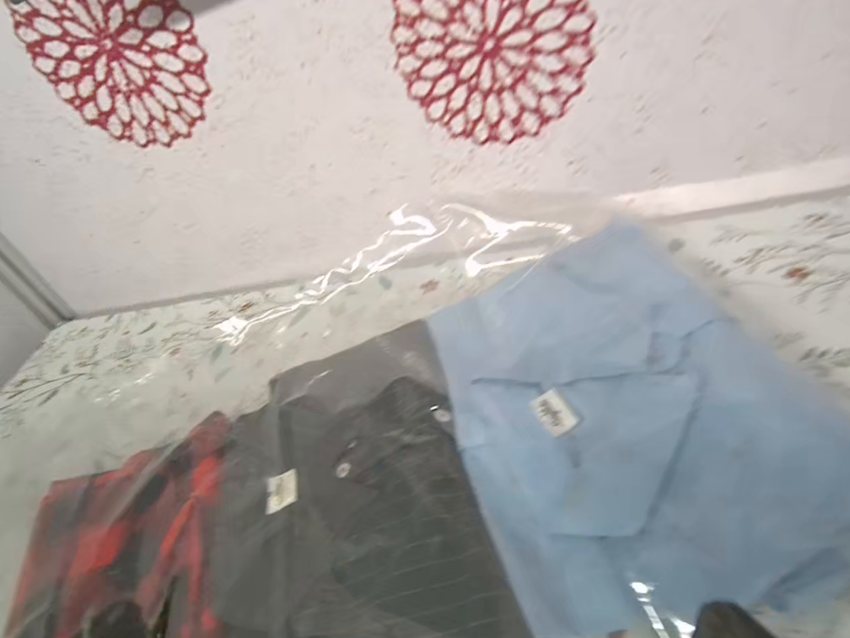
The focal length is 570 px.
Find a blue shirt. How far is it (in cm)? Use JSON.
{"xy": [708, 484], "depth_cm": 30.2}
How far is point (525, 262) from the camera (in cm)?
52.2
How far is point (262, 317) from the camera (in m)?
0.631
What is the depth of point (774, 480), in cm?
28.8
